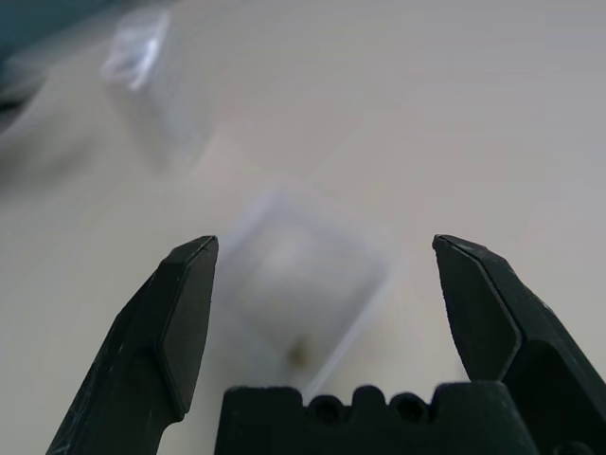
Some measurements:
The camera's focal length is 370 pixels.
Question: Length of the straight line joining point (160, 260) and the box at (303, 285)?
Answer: Approx. 4.7 in.

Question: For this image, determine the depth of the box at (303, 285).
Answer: Approx. 10.1 in.

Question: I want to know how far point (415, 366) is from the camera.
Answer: Approx. 8.2 in.

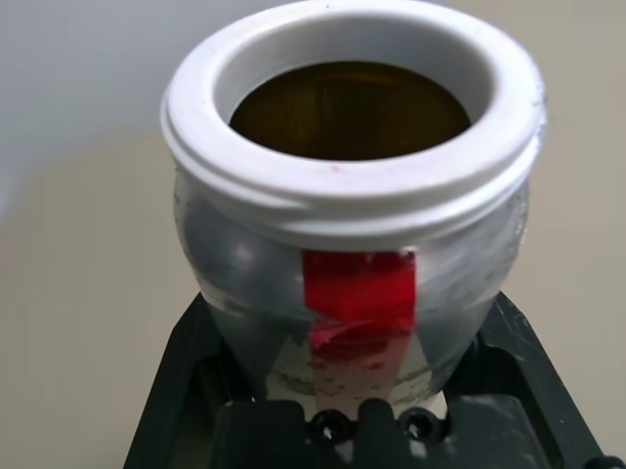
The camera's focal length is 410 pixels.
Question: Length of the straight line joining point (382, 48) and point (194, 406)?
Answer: Approx. 3.1 in.

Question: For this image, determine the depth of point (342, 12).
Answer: Approx. 2.9 in.

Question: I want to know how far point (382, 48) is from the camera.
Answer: Approx. 3.0 in.

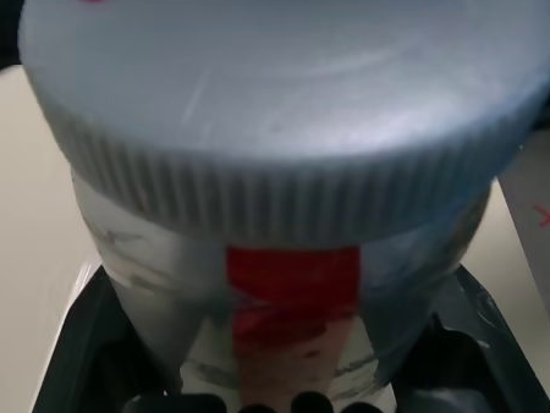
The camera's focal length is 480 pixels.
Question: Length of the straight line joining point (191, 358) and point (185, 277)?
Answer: Approx. 0.8 in.

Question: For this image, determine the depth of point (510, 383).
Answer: Approx. 3.0 in.

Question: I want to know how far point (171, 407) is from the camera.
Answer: Approx. 2.5 in.

